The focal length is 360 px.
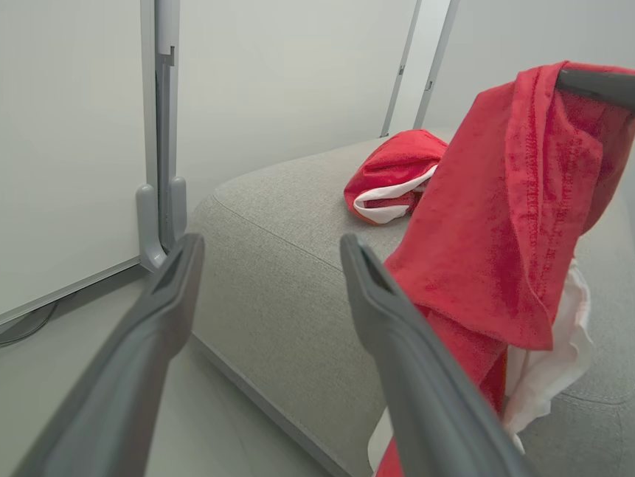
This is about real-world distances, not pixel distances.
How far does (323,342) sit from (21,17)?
562 mm

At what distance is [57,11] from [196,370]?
601mm

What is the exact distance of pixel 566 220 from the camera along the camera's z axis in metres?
0.205

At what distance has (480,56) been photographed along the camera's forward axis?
1254 mm

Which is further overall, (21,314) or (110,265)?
(110,265)

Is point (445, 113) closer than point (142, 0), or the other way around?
point (142, 0)

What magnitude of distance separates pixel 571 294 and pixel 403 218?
0.233 metres

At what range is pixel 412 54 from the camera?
1361mm

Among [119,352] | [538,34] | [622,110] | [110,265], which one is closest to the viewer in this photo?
[119,352]

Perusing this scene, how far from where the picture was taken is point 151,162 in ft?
2.233

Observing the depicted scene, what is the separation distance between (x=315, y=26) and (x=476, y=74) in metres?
0.674

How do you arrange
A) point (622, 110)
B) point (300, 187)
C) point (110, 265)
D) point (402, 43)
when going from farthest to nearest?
point (402, 43)
point (110, 265)
point (300, 187)
point (622, 110)

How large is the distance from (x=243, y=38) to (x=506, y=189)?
70.2cm

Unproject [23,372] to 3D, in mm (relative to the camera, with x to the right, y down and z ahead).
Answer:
(-488, 225, 554)

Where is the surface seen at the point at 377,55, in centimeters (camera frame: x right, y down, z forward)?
(20.7, -63.6, 123.4)

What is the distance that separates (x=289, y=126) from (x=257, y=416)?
0.737 m

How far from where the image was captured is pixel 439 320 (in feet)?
0.790

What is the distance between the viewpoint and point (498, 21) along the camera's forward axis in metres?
1.190

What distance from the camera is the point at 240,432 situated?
21.93 inches

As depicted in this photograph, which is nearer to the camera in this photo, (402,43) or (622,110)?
(622,110)

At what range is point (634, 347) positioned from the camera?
351mm

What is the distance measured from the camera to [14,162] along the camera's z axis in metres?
0.477

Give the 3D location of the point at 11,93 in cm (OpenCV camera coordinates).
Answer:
(-42.1, -19.9, 43.9)
